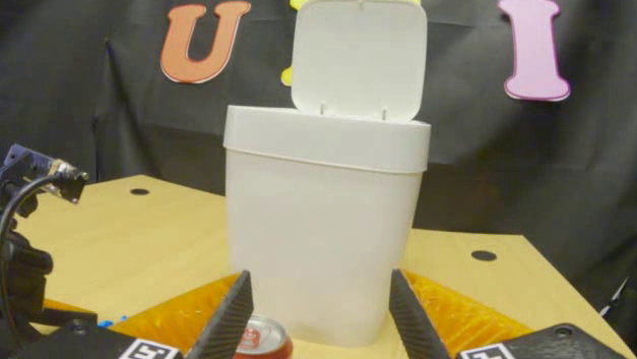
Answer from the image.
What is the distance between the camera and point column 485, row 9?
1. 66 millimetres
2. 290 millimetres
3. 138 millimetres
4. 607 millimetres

4. 607 millimetres

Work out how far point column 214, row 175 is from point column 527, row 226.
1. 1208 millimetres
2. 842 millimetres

2. 842 millimetres

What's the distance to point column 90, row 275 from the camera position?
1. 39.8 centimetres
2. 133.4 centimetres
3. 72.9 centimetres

1. 39.8 centimetres

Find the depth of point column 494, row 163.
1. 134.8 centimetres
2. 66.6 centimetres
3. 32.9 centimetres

2. 66.6 centimetres

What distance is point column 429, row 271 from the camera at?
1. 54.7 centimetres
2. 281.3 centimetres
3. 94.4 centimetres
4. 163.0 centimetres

1. 54.7 centimetres

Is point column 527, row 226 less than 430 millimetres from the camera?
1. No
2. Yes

1. No

